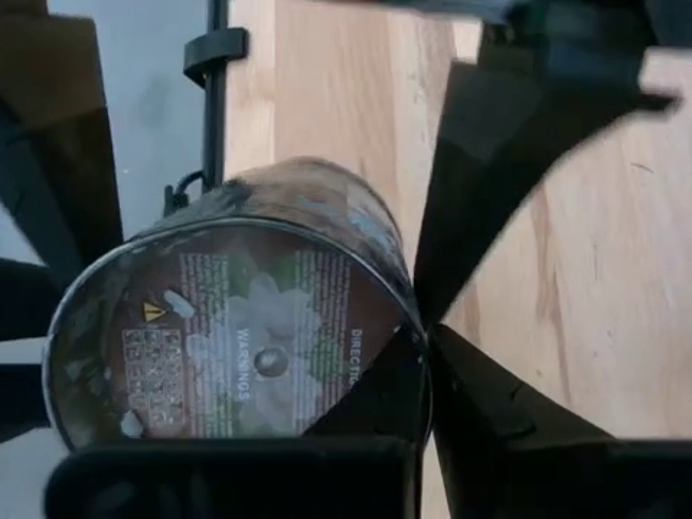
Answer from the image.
point column 387, row 185 depth estimate: 32.9 centimeters
camera depth of point column 588, row 245: 27.0 centimeters
farther object (point column 28, row 32 | point column 143, row 395): point column 143, row 395
